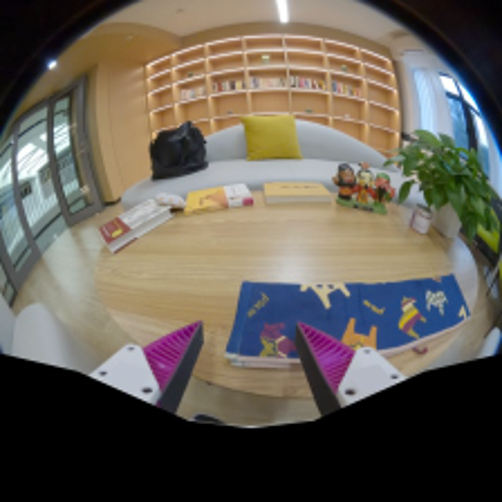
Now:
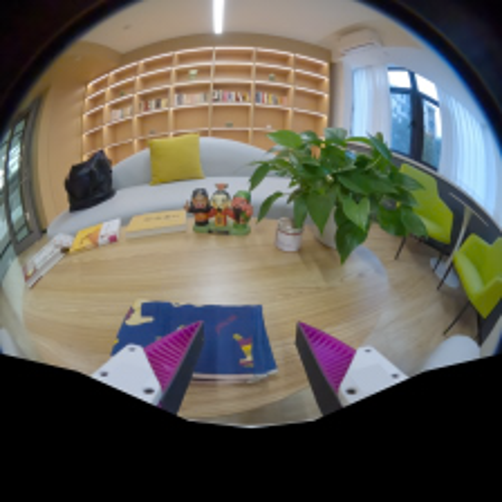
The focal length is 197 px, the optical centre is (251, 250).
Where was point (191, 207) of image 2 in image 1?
[339, 180]
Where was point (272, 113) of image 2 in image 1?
[349, 103]
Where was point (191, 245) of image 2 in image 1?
[344, 216]
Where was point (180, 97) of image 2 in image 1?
[256, 80]
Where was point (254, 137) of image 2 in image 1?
[335, 125]
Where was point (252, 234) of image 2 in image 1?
[389, 214]
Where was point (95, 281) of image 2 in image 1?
[245, 242]
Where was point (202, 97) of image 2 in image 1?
[279, 82]
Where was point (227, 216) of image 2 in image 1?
[368, 194]
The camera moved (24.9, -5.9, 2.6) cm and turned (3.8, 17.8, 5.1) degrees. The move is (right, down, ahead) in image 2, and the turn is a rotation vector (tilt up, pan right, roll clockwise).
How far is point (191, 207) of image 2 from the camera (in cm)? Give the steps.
Match in image 1: (339, 180)
Lens distortion: too large to triangulate
Depth ≈ 54.9 cm
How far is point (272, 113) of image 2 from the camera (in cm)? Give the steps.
Match in image 1: (349, 103)
Lens distortion: too large to triangulate
Depth ≈ 240.8 cm
